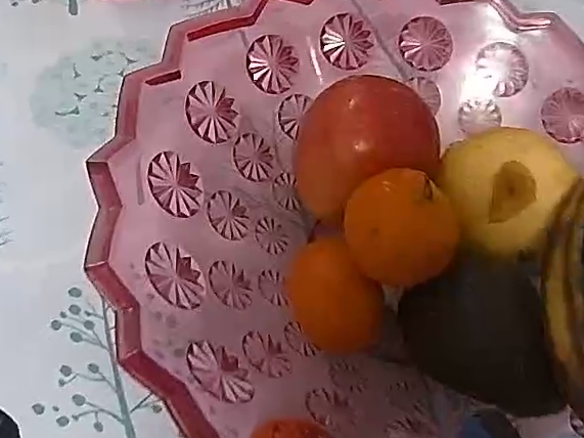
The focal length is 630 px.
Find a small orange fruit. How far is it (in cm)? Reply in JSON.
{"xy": [401, 228], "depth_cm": 22.1}
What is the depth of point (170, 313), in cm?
22.9
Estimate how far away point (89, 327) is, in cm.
28.1
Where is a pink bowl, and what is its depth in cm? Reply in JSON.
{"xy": [203, 219], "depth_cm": 27.0}
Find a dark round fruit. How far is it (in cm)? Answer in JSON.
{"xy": [469, 325], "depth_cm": 22.3}
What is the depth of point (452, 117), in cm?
31.4
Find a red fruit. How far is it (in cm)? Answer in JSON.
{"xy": [367, 127], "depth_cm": 25.2}
